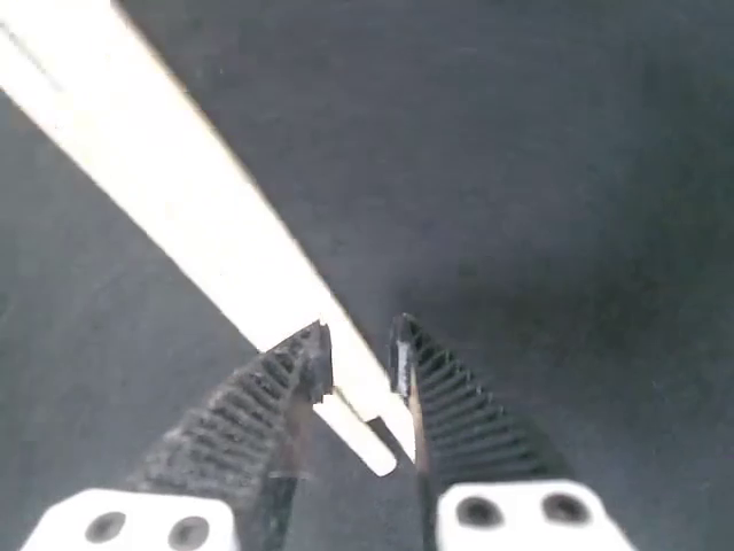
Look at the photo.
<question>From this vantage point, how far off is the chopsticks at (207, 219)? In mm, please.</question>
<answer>Maybe 135 millimeters.</answer>
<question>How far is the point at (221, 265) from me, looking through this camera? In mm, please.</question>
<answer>140 millimeters from the camera.</answer>
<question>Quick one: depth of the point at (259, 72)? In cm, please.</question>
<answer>The point at (259, 72) sits about 13.6 centimeters away.</answer>
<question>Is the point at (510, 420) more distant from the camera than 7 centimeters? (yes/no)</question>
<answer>Yes.</answer>
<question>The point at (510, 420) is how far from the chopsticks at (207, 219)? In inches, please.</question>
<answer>Straight line: 3.5 inches.</answer>
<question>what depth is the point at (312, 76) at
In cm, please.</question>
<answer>The camera is 13.7 centimeters from the point at (312, 76).</answer>
